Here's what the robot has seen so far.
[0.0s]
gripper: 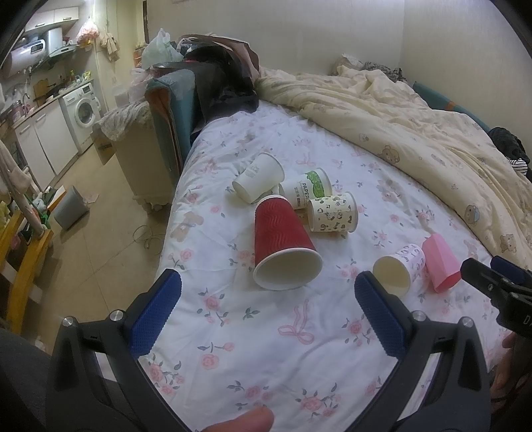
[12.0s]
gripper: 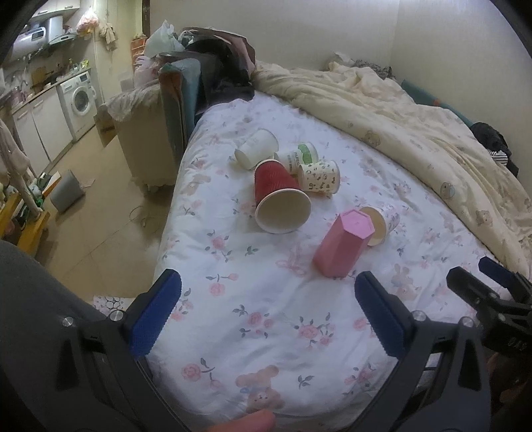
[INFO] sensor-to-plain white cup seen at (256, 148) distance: 41.7 centimetres.
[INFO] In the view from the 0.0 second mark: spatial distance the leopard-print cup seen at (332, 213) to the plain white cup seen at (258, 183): 13.9 centimetres.
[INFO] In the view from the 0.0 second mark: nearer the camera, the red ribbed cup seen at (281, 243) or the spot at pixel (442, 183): The red ribbed cup seen at (281, 243).
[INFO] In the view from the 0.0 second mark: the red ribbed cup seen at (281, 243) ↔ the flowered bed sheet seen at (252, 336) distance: 12.4 centimetres.
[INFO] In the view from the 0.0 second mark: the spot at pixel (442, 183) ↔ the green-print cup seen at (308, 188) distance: 38.2 centimetres.
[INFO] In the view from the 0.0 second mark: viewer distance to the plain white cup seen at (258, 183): 35.8 centimetres.
